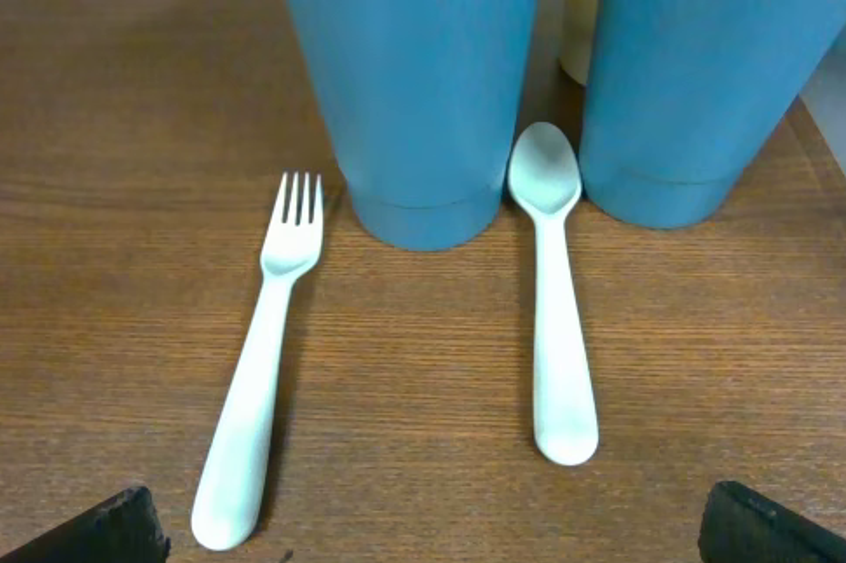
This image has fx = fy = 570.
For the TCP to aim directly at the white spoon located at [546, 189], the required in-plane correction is 5cm to the right and 1cm up.
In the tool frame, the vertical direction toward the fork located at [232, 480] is down.
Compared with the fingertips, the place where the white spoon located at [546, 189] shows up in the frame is higher.
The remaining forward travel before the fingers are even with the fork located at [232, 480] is 7cm.
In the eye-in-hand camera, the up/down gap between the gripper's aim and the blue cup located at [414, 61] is 7cm up.
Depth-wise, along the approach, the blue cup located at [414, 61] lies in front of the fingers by 11cm.
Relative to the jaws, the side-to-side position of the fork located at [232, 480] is 7cm to the left.
